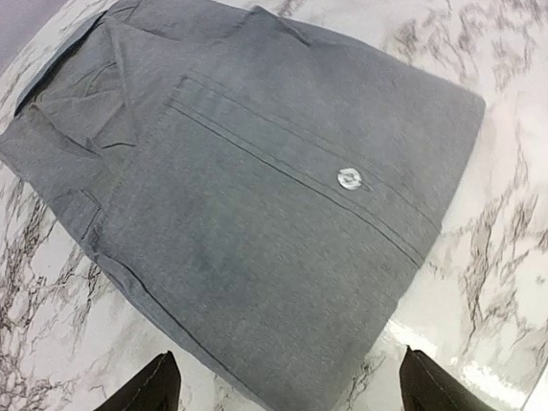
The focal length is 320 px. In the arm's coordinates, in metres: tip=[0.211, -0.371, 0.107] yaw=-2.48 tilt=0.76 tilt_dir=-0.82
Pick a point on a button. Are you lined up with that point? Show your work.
Button: at (350, 178)
Spot straight below the gripper: (303, 346)
Offset right in the image ≈ 0.032 m
Offset up in the image ≈ 0.096 m
Image right, in the arm's axes = (cos(yaw), sin(yaw)) = (cos(-2.48), sin(-2.48)) = (-0.789, -0.614)
Image up, in the arm's axes = (-sin(yaw), cos(yaw)) = (0.614, -0.789)
Move = offset right × image right + offset up × image up = 0.032 × (-0.789, -0.614) + 0.096 × (0.614, -0.789) = (0.034, -0.095) m
New position = tip + move = (0.211, -0.371) + (0.034, -0.095) = (0.245, -0.466) m
Length of the move = √(0.034² + (-0.095)²) = 0.101 m
Lined up (within 0.02 m)? 0.101 ≥ 0.02, so no
